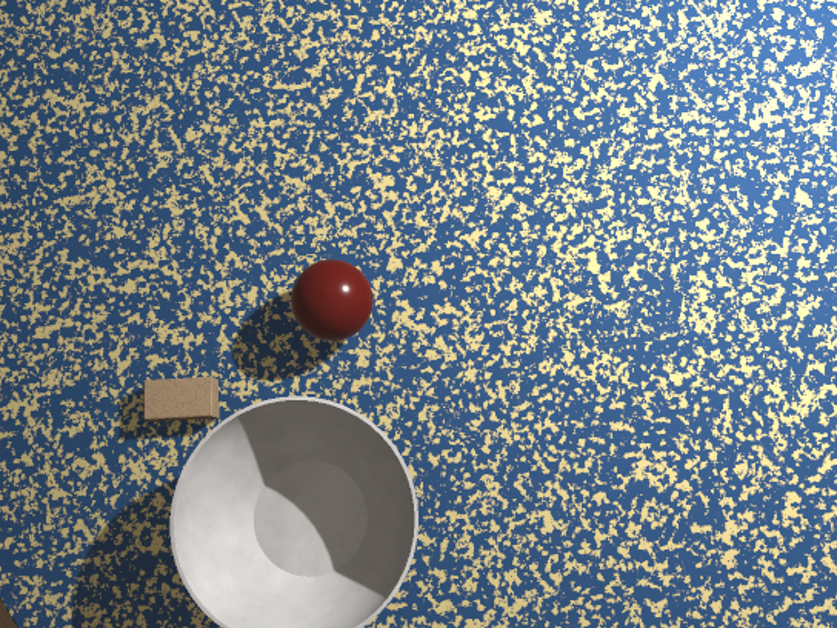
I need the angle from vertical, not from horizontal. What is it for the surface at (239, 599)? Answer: 33 deg
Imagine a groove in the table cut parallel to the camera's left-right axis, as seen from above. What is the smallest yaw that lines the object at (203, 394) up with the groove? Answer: 3 deg
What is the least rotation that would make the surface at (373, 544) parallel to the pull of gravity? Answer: 45 deg
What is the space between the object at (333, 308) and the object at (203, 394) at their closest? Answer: 7.9 cm
